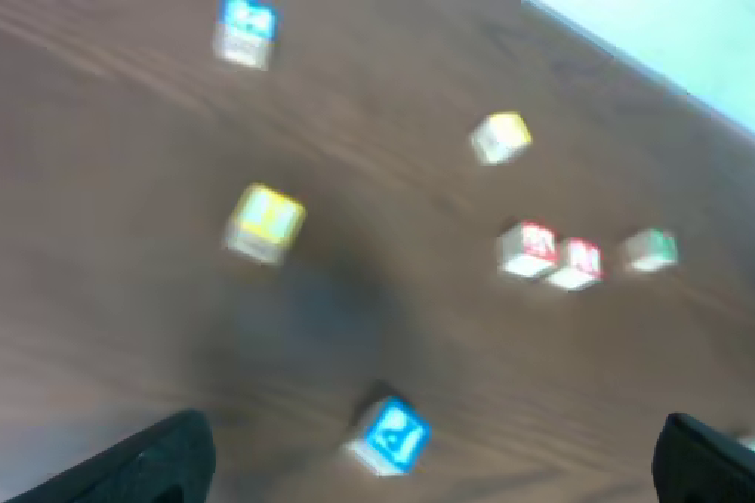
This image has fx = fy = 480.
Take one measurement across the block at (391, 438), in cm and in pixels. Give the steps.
True size ≈ 4.3 cm
Edge pixels: (365, 467), (414, 413)
Size in the image = √((414 - 365)² + (467 - 413)²) = 73 px
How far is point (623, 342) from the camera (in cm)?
42.1
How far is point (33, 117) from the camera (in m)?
0.262
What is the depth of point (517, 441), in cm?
33.1
